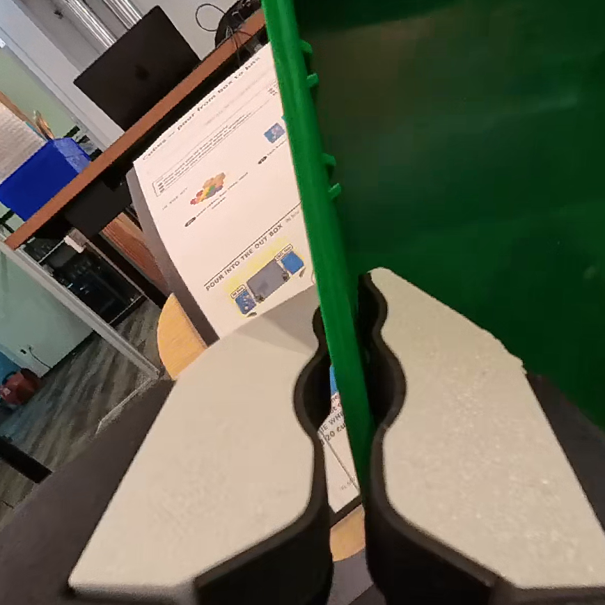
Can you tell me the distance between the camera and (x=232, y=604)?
66mm

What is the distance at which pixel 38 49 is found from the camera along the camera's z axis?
3.572 metres

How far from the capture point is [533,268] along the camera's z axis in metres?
0.191

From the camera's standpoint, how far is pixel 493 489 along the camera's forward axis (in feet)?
0.234

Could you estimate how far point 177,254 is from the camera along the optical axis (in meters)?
0.459

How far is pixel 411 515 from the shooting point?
0.225 feet

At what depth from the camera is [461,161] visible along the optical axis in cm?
18.8

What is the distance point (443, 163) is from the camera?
188 millimetres
